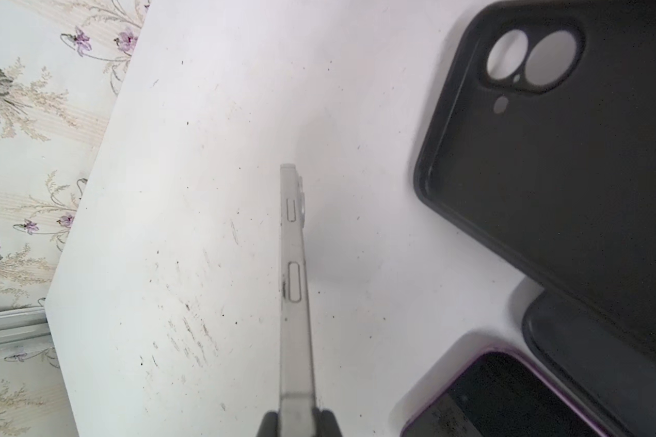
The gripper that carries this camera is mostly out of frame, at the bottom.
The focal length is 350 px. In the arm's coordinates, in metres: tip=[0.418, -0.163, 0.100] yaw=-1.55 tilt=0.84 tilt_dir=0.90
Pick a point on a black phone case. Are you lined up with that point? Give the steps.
Black phone case: pixel (629, 183)
Going straight down, the gripper lands at: (423, 350)
Offset right in the image ≈ 0.072 m
Offset up in the image ≈ 0.067 m
Image right, in the arm's axes = (cos(yaw), sin(yaw)) = (cos(-1.55), sin(-1.55)) = (0.021, -1.000)
Image up, in the arm's axes = (-sin(yaw), cos(yaw)) = (1.000, 0.021)
Move = offset right · image right + offset up · image up = 0.072 · (0.021, -1.000) + 0.067 · (1.000, 0.021) = (0.069, -0.071) m
New position = tip + move = (0.418, -0.163) + (0.069, -0.071) = (0.487, -0.234) m
Length of the move = √(0.069² + (-0.071)²) = 0.099 m
Lined up (within 0.02 m)? 0.099 ≥ 0.02, so no
